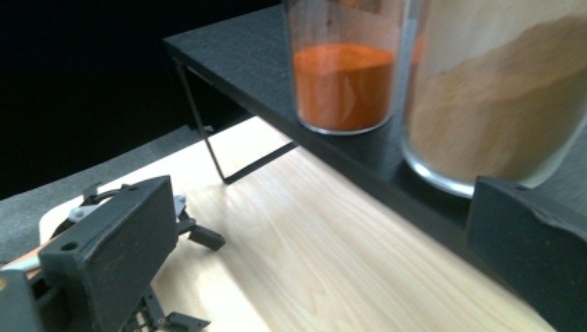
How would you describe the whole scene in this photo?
Clear containers of orange and brown powder stand on a raised dark shelf over a pale wood-grain surface. Black gripper parts show at the left and right edges, and the background is very dark.

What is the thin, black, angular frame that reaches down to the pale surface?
It is a leg supporting the raised shelf.

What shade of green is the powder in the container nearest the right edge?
The powder in that container isn't green; it is brown.

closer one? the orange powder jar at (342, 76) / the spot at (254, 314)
the orange powder jar at (342, 76)

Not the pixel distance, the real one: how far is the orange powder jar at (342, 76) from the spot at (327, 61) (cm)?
1.1 centimeters

